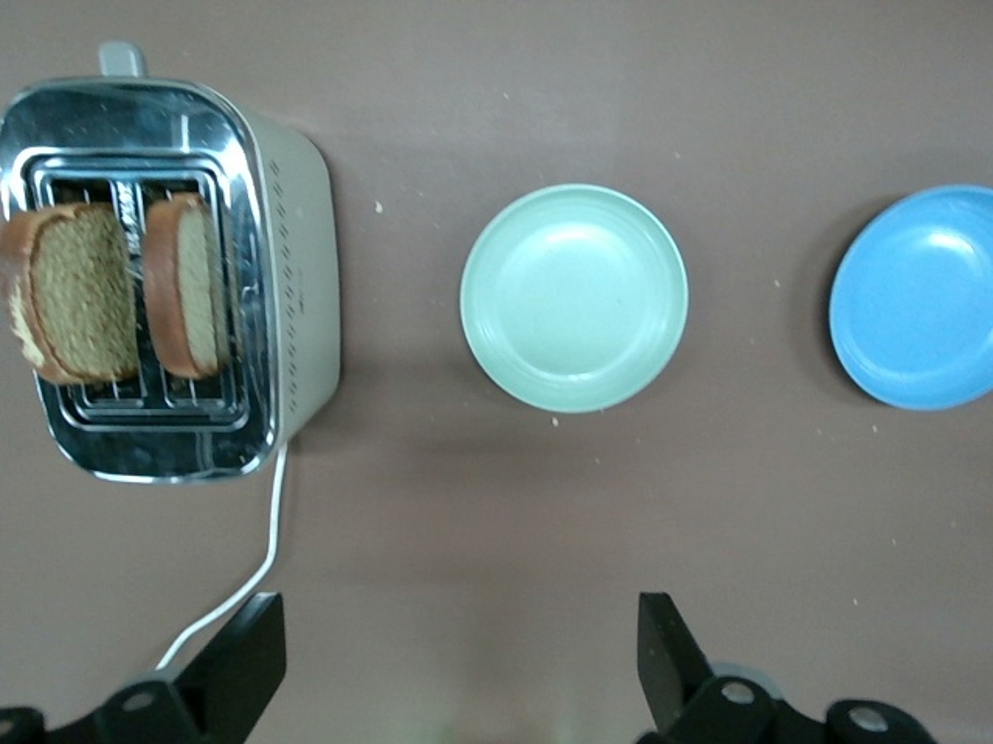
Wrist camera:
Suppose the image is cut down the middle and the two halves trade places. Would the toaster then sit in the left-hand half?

No

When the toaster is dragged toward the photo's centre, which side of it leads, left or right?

Right

